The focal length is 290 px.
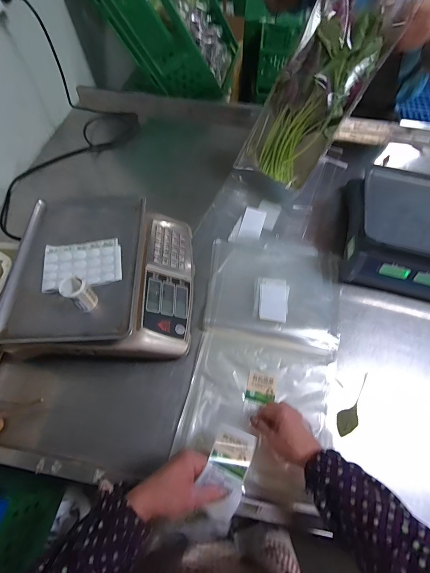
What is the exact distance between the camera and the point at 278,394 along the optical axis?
1.803 ft

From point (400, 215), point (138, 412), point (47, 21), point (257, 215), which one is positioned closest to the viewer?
point (138, 412)

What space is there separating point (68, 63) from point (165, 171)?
17.62 inches

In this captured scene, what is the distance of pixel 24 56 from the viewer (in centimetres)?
76.0

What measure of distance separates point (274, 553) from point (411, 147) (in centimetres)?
114.8

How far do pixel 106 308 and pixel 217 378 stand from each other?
247 mm

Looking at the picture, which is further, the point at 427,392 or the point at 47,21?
the point at 47,21

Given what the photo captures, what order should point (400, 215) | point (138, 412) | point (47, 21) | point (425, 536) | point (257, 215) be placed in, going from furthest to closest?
point (47, 21) → point (257, 215) → point (400, 215) → point (138, 412) → point (425, 536)

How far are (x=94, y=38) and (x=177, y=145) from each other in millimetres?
476

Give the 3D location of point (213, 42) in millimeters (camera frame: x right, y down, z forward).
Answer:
(-4, -931, 1096)

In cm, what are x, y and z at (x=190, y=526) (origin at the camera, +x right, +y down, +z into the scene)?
(-3.6, 35.1, 42.1)

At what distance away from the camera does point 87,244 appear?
1.929ft

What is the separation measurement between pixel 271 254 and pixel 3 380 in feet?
2.06

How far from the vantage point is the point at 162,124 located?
3.305 feet

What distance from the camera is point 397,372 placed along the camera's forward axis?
57.5cm

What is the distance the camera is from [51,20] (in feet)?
2.82

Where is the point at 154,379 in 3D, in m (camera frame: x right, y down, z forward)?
(-0.121, 0.187, 0.576)

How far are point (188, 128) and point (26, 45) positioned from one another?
1.633 ft

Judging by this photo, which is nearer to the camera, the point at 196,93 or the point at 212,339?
the point at 212,339

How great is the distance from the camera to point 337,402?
542 millimetres

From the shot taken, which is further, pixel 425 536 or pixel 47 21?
pixel 47 21

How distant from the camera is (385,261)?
614mm

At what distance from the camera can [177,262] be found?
64.7 cm
